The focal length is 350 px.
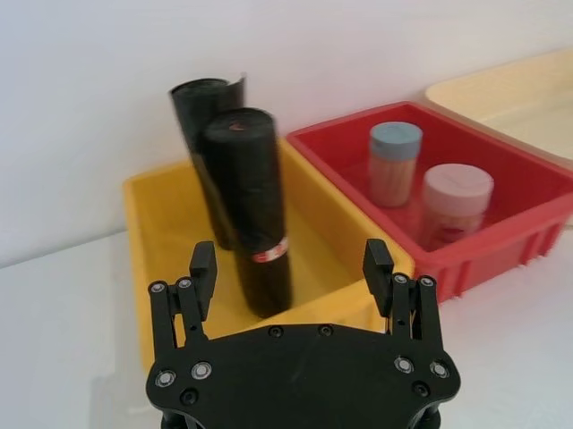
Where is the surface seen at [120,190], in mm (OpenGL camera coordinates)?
(-190, 29, -404)

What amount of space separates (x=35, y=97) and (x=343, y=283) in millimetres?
333

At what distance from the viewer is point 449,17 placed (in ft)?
1.56

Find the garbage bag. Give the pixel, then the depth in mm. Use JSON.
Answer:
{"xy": [253, 202], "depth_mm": 214}

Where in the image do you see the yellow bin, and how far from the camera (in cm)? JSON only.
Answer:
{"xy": [148, 191], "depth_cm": 38.1}

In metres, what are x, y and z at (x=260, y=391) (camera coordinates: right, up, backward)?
(-0.007, -0.051, -0.101)

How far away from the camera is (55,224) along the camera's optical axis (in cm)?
39.9

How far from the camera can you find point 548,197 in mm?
318

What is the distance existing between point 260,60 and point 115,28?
5.87 inches

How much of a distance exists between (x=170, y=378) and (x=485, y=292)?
0.31 metres

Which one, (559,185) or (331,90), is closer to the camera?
(559,185)

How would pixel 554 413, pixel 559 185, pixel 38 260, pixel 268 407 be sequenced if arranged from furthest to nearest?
pixel 38 260 > pixel 559 185 > pixel 554 413 > pixel 268 407

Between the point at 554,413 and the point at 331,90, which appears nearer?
the point at 554,413

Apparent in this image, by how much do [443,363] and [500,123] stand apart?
1.886 ft

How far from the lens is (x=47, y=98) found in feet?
1.08

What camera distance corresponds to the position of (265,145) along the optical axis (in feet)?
0.65

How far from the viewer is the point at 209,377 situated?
105 mm

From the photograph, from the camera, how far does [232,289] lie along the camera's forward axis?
0.33 m

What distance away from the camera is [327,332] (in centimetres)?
12.0
